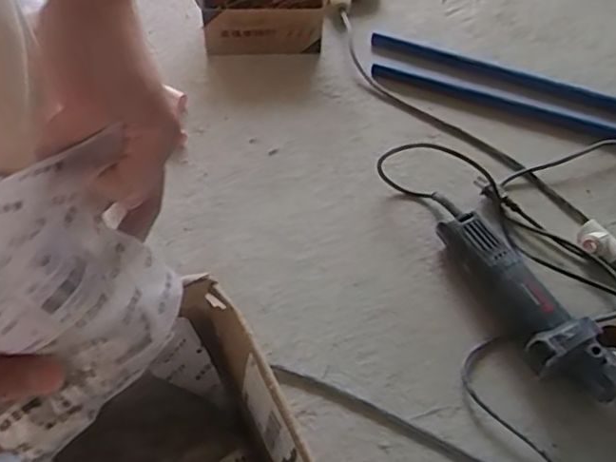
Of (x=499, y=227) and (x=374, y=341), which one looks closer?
(x=374, y=341)

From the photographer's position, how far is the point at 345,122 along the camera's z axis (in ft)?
2.96

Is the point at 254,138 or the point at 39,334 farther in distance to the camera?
the point at 254,138

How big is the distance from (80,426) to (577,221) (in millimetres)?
662

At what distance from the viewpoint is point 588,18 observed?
104.6 centimetres

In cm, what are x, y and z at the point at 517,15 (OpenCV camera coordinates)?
(34.7, -35.6, 102.7)

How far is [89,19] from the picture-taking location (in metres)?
0.33

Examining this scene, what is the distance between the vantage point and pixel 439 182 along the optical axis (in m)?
0.84

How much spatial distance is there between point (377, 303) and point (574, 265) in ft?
0.83

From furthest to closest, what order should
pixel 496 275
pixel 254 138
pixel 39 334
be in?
1. pixel 254 138
2. pixel 496 275
3. pixel 39 334

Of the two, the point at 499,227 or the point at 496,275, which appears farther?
the point at 499,227

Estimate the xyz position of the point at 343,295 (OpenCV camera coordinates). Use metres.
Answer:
(0.043, 0.077, 0.740)

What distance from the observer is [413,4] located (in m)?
1.06

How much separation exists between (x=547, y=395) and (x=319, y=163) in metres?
0.41

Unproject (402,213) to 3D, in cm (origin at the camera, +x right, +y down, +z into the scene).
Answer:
(12.5, -2.3, 81.7)

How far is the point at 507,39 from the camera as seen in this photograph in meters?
1.00

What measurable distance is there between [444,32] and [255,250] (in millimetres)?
524

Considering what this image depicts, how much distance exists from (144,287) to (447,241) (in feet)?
1.55

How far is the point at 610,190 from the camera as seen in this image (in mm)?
854

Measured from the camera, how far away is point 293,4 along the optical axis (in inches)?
37.48

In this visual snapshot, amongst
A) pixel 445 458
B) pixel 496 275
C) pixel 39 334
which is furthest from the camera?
pixel 496 275

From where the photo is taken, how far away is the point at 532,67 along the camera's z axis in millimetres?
951

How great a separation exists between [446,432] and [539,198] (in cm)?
34.8
